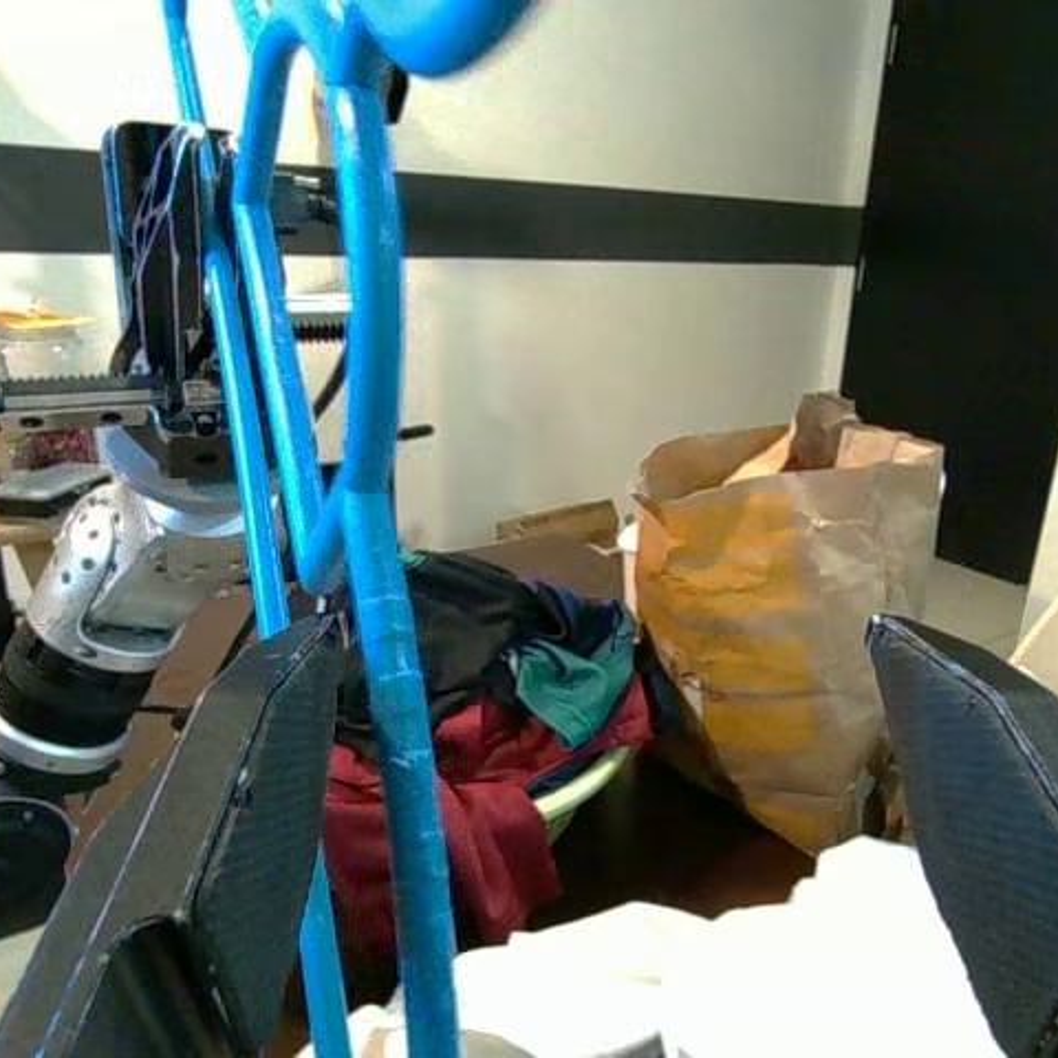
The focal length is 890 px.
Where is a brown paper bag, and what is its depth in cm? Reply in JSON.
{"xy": [765, 571], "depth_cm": 54.0}
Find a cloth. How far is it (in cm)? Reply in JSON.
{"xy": [497, 750], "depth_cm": 53.2}
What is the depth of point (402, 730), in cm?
10.2
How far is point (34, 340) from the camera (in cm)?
125.5
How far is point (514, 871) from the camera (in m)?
0.501
